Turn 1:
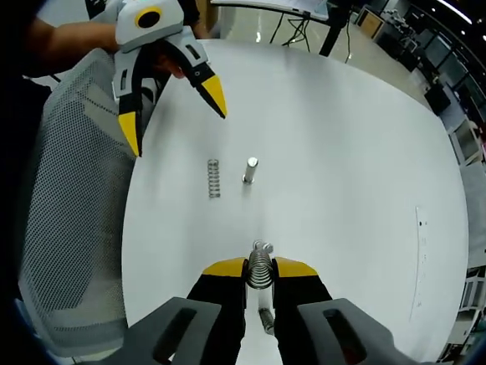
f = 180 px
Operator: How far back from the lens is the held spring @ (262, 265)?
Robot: 10.6cm.
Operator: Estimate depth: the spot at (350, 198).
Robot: 25.0cm.
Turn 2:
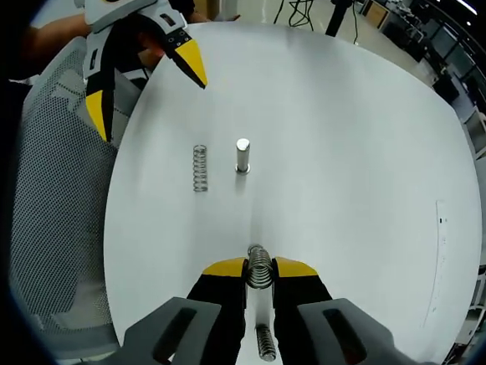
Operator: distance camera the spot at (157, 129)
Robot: 21.5cm.
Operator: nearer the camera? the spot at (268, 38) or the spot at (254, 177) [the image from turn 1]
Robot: The spot at (254, 177).
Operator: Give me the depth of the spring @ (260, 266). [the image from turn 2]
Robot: 10.5cm.
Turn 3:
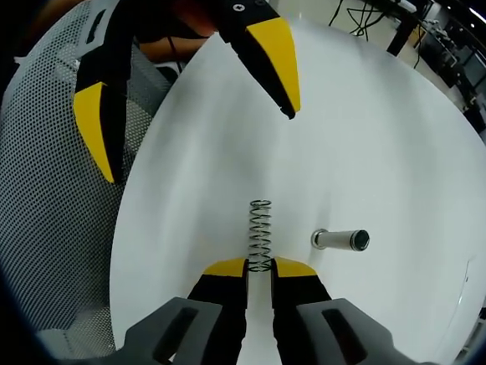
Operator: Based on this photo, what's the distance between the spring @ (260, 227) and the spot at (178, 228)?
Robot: 6.5cm.
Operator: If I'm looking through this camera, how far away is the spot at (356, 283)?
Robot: 11.2cm.
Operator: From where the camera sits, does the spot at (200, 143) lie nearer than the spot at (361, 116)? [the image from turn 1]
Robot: Yes.
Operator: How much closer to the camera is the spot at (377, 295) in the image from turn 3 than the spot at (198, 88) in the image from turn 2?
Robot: 13.2cm.
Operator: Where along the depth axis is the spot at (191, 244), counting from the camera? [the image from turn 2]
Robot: 17.4cm.
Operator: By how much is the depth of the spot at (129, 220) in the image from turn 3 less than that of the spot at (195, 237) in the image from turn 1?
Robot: 8.2cm.
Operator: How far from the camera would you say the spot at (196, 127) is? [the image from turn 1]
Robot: 27.2cm.
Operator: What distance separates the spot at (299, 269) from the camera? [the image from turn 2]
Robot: 8.5cm.
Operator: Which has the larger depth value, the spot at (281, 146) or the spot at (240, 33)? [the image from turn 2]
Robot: The spot at (240, 33).
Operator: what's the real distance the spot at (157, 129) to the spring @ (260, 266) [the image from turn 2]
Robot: 21.1cm.
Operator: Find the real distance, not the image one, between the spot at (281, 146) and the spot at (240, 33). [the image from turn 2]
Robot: 31.2cm.
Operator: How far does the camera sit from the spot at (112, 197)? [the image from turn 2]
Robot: 18.8cm.
